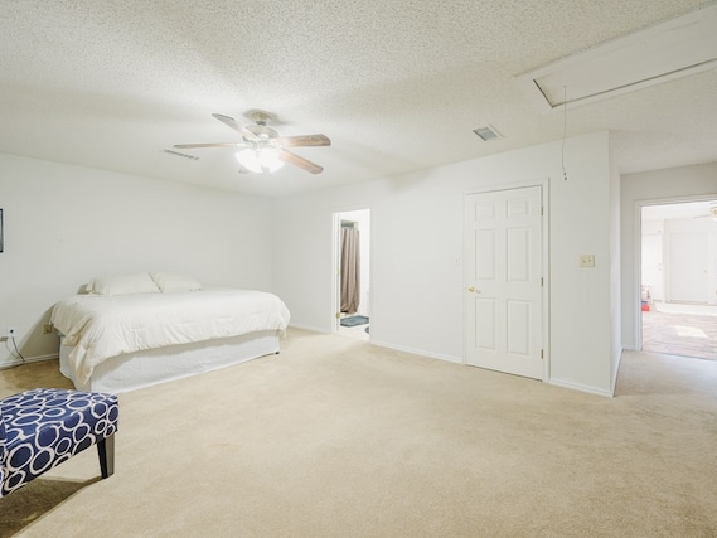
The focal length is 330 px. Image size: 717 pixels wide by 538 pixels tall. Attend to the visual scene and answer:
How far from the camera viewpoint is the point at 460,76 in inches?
82.8

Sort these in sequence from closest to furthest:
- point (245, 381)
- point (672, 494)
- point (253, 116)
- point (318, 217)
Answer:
point (672, 494) < point (253, 116) < point (245, 381) < point (318, 217)

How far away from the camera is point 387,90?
2301mm

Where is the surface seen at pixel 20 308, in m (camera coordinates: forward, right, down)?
(4.03, -3.98, 0.46)

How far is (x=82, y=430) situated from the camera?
1.65 m

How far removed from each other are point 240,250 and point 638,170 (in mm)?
6208

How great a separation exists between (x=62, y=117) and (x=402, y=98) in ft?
9.45

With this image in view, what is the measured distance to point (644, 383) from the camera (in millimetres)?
3101

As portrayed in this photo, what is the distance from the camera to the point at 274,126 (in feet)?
9.63

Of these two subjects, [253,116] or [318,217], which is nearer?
[253,116]

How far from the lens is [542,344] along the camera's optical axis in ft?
10.5

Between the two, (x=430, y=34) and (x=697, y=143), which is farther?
(x=697, y=143)

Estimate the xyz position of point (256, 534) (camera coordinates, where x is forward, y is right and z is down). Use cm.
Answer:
(144, -44, 116)

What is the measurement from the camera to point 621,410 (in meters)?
2.55

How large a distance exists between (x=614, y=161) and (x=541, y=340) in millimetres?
2030

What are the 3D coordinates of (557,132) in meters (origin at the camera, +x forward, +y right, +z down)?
(2.93, 1.85, -1.26)

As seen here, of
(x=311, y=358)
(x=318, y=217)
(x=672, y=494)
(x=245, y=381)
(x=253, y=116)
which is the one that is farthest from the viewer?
(x=318, y=217)

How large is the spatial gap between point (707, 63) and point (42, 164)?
636cm

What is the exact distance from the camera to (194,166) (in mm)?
4315

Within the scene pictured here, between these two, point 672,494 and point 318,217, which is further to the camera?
point 318,217

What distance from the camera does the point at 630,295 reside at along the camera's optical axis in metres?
4.28

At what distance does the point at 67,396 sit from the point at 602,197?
4159 millimetres

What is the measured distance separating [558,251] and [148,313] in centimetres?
397
